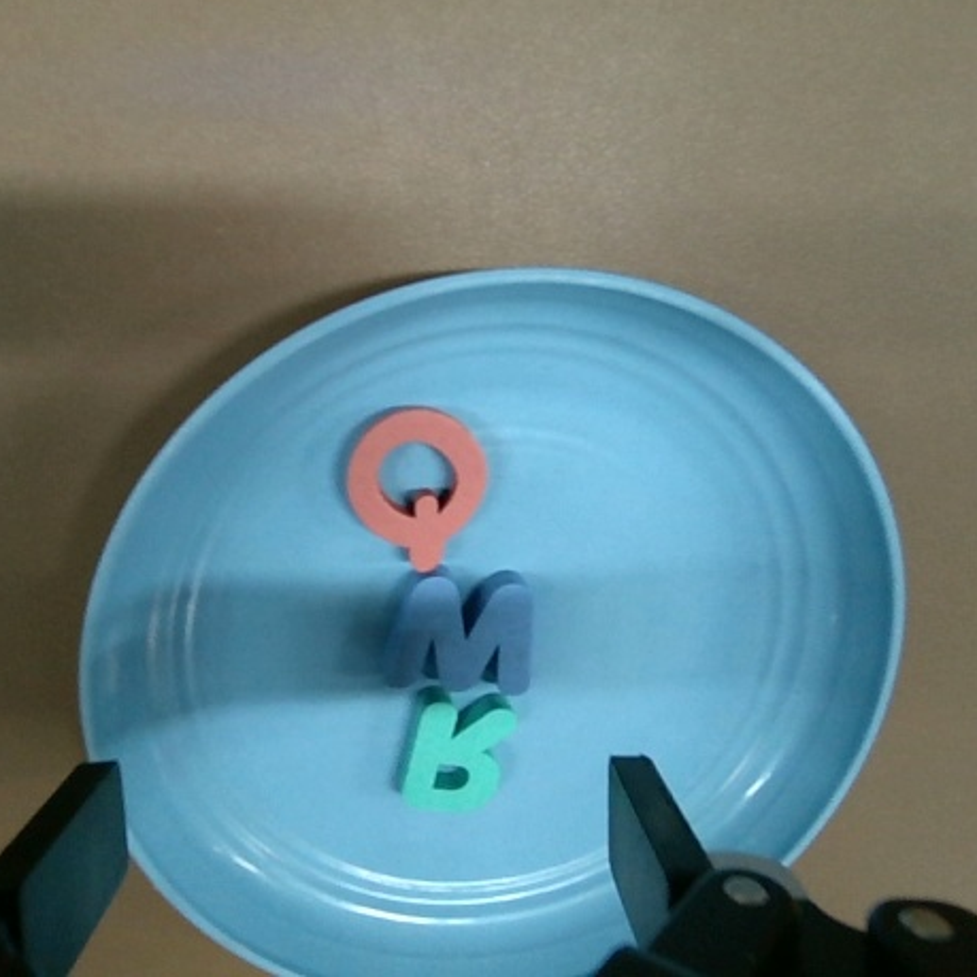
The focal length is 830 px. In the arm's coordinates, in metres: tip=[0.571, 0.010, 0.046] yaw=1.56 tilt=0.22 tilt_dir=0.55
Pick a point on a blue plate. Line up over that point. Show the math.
Blue plate: pixel (688, 507)
Going straight down, the gripper lands at: (355, 652)
Offset right in the picture ≈ 0.086 m
Offset up in the picture ≈ 0.034 m
Picture right, in the arm's axes = (cos(yaw), sin(yaw)) = (cos(1.56), sin(1.56)) = (0.011, 1.000)
Picture up, in the arm's axes = (-sin(yaw), cos(yaw)) = (-1.000, 0.011)
Move = offset right × picture right + offset up × picture up = 0.086 × (0.011, 1.000) + 0.034 × (-1.000, 0.011) = (-0.033, 0.086) m
Target = tip + move = (0.571, 0.010) + (-0.033, 0.086) = (0.538, 0.096) m
Distance to move = √((-0.033)² + 0.086²) = 0.092 m
Lined up before moving (within 0.02 m)? 0.092 ≥ 0.02, so no
